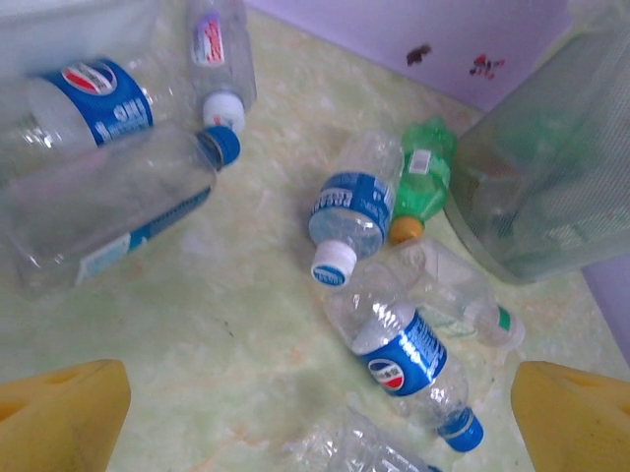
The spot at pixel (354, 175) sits 312mm from the camera.
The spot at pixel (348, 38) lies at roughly 535mm from the camera.
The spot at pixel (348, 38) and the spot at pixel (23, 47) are 421mm apart.
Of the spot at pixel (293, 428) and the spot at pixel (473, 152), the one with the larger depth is the spot at pixel (473, 152).
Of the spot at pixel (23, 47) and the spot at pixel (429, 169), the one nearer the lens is the spot at pixel (23, 47).
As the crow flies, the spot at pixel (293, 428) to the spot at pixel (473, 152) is 360mm.
